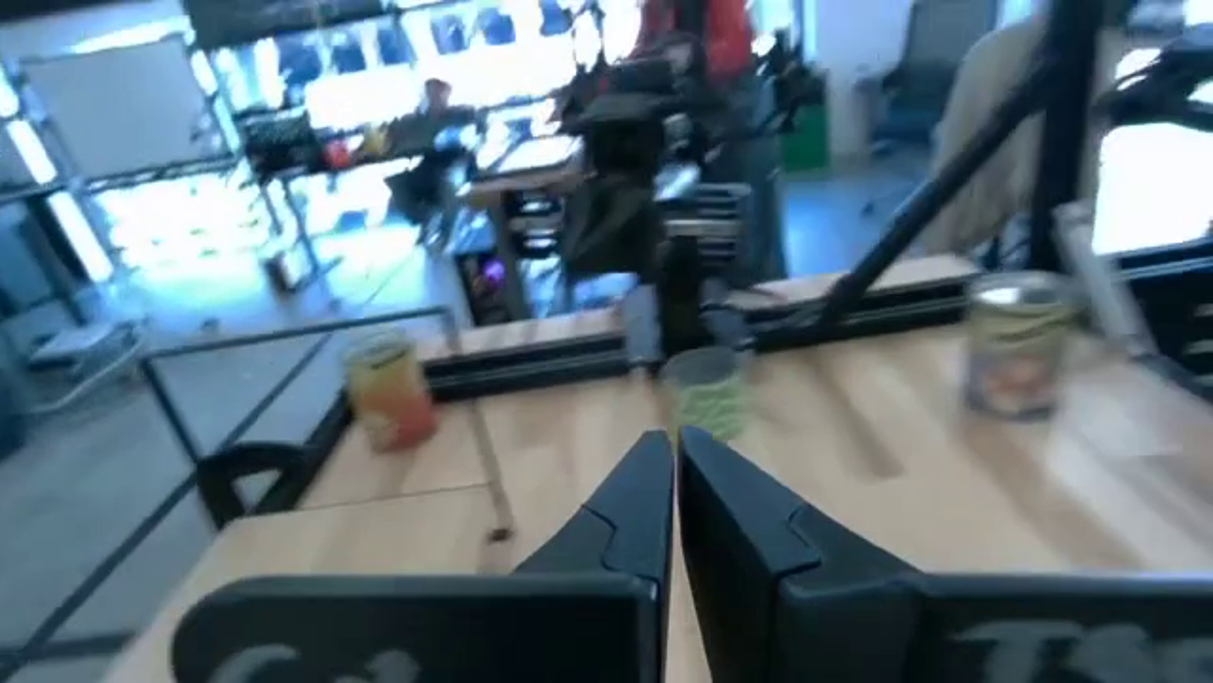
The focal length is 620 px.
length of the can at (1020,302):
4.3 inches
